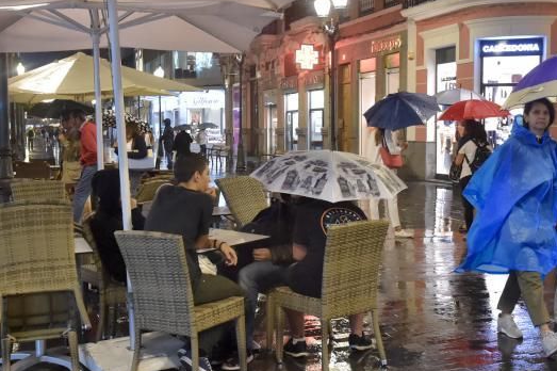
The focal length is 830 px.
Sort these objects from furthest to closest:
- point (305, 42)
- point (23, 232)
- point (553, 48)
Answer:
point (305, 42), point (553, 48), point (23, 232)

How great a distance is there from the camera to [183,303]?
4.64 m

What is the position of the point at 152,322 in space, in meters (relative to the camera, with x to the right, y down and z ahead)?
(-0.73, 0.79, 4.81)

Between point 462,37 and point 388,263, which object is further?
point 462,37

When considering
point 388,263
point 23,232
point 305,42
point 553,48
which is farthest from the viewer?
point 305,42

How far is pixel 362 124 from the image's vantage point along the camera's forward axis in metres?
27.1

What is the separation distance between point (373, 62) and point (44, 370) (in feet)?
73.0

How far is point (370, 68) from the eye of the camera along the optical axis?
2674 centimetres

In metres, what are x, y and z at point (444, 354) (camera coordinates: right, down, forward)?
(1.13, 1.15, 5.65)

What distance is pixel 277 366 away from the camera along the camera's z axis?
535cm

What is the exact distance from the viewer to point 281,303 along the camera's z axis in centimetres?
532

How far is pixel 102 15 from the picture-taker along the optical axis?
309 inches

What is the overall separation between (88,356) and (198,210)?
1.15 meters

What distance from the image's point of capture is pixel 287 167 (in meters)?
5.47

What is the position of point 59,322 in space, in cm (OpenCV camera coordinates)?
(-140, 87, 530)

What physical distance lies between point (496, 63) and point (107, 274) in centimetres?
1683

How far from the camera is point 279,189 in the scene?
523cm

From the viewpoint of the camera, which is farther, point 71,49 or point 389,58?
point 389,58

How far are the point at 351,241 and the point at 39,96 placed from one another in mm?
9359

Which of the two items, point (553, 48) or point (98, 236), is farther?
point (553, 48)

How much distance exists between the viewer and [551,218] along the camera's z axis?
18.3 feet

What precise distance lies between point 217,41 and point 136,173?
2729 millimetres

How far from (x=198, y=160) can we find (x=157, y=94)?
7789mm
